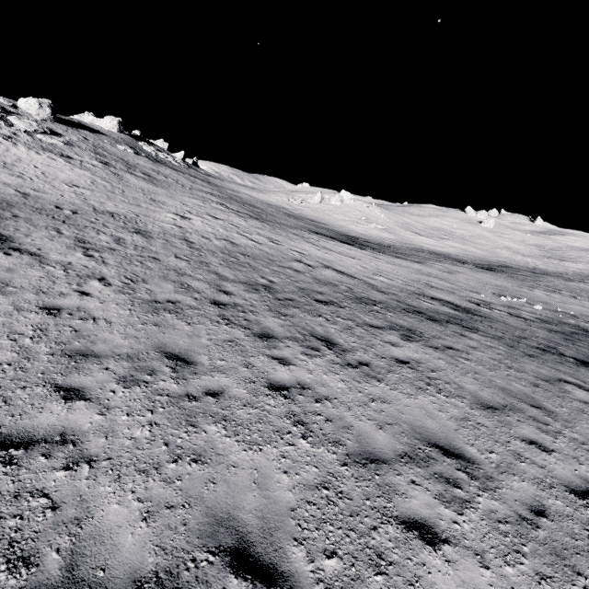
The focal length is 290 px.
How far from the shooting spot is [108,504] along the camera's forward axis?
355 cm

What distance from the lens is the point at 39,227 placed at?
11953 mm

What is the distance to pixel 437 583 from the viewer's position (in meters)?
3.53

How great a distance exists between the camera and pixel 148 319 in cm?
763

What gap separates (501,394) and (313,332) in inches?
211

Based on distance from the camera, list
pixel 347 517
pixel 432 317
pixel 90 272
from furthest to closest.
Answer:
pixel 432 317, pixel 90 272, pixel 347 517

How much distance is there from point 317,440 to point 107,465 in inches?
125

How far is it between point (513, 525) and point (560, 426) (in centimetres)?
419

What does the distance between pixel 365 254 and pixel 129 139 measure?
1900 inches

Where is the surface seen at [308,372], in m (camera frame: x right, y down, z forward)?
(0.34, 1.85, 7.01)

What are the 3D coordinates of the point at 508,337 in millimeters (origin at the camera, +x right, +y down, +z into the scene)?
(9241, 1848, 12719)

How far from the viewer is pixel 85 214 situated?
15008mm

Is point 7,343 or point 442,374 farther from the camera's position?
point 442,374

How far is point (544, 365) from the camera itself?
417 inches

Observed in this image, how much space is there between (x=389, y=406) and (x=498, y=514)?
2389 millimetres

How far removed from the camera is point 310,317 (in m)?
10.1

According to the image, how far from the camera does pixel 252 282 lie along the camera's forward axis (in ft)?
39.1

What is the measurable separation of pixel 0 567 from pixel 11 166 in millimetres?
25476

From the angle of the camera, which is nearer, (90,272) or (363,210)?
(90,272)

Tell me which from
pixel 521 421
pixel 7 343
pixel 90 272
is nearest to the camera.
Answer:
pixel 7 343

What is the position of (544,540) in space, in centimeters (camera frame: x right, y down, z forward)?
(367, 361, 432)

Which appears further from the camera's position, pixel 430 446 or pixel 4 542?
pixel 430 446

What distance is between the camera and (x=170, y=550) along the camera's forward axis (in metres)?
3.26
